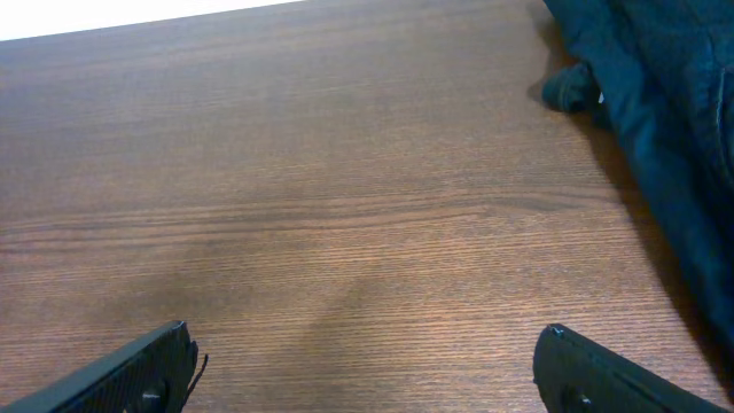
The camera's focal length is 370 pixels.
How do I reposition the tool tip sideways and up or down so it's aimed at the cloth at (650,46)? (Unit: meters) Return JSON. Count right and up as positive.

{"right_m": 0.212, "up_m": 0.065}

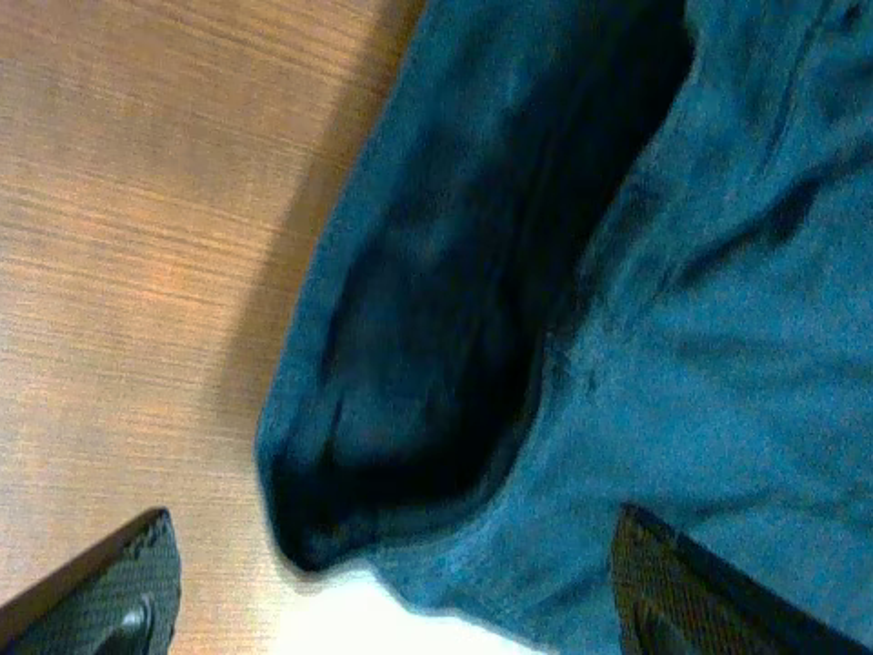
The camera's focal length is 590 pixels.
How do I reposition the tool tip sideways and up or down so it's aimed at the cloth at (637,310)? (Unit: meters) Return JSON. Count right and up as positive.

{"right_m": 0.063, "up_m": 0.009}

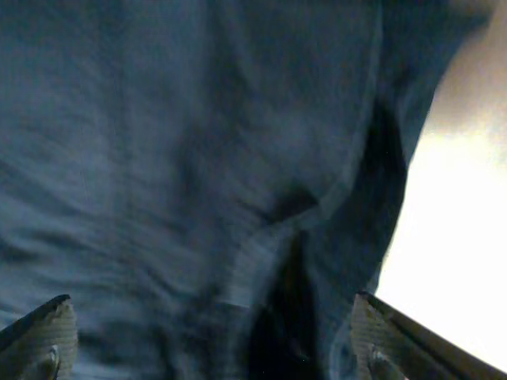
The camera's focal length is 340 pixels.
How do I reposition the tool tip sideways and up or down so it's aimed at the cloth at (136,132)? (Unit: meters) Return JSON. Use signs: + is right and up.

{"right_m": -0.046, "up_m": 0.015}

